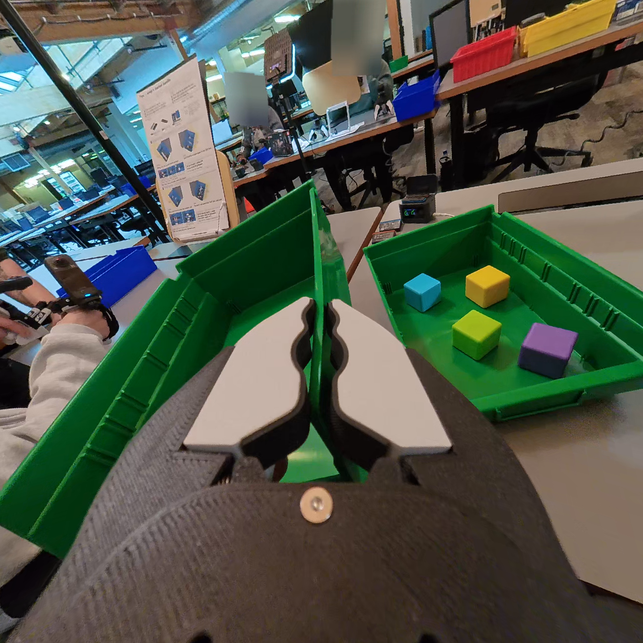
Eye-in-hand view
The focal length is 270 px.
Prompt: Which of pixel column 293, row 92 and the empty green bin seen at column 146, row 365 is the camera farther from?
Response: pixel column 293, row 92

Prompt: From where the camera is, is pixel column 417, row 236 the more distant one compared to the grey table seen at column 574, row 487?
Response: Yes

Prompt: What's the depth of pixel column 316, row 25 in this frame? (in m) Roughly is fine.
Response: 1.44

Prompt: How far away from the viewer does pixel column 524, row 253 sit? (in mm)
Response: 365

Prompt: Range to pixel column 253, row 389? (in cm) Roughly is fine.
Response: 8

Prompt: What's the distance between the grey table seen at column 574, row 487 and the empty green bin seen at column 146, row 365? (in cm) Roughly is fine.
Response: 41

